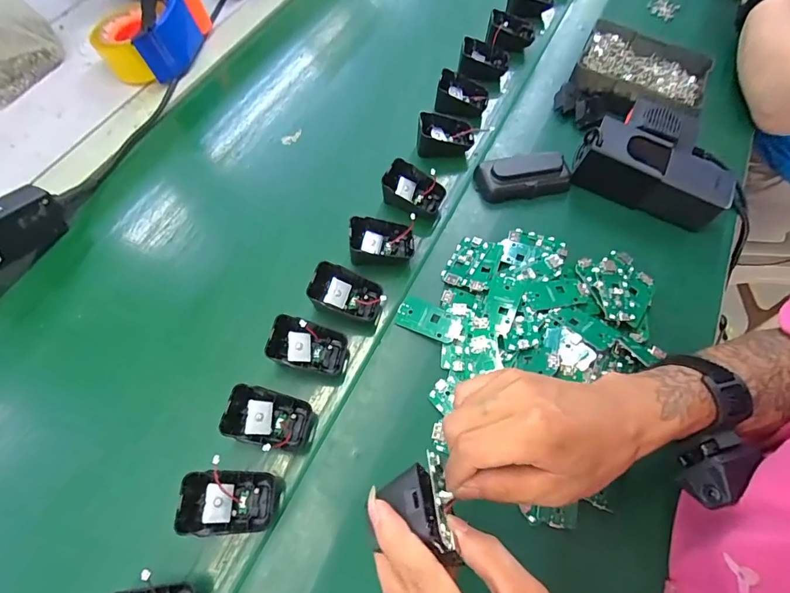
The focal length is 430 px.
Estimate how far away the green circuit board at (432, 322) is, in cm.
41.4
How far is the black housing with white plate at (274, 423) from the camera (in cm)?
36.3
